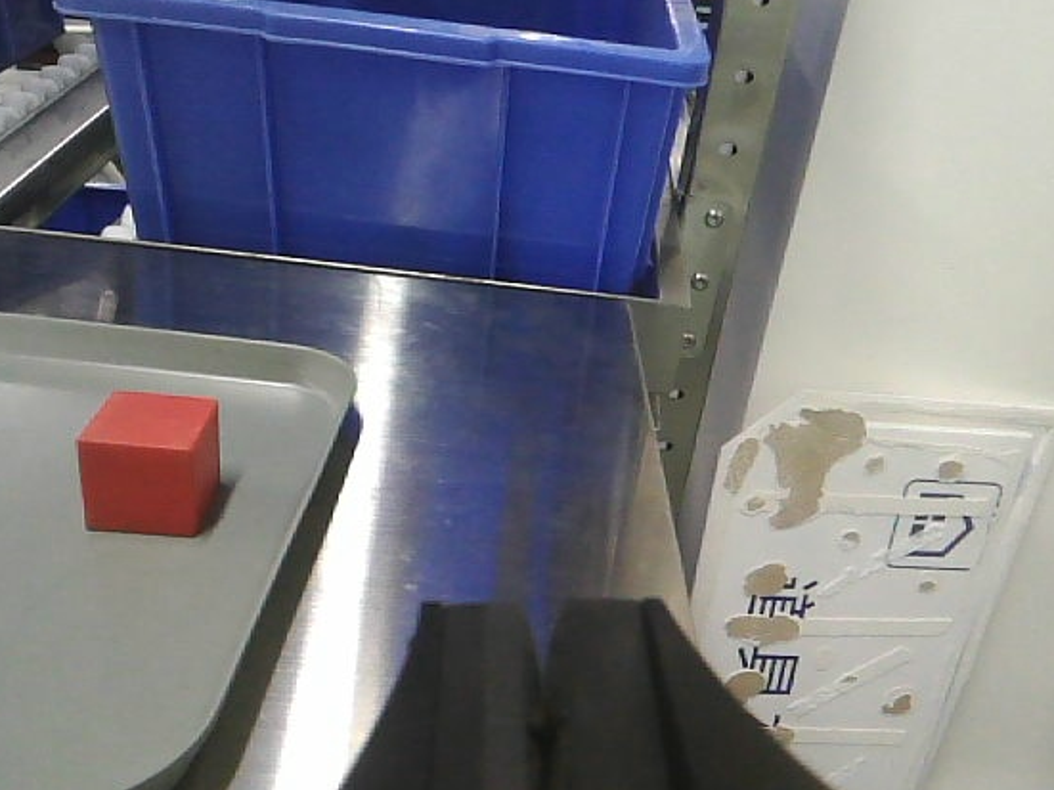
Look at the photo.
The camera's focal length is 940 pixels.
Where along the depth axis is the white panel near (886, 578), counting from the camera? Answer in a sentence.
The estimated depth of the white panel near (886, 578) from the camera is 92.8 centimeters.

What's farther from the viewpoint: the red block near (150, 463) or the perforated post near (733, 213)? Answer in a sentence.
Of the red block near (150, 463) and the perforated post near (733, 213), the camera is farther from the perforated post.

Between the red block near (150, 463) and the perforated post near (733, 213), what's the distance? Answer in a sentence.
The segment joining the red block near (150, 463) and the perforated post near (733, 213) has a length of 50.3 centimeters.

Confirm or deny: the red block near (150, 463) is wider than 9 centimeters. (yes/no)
no

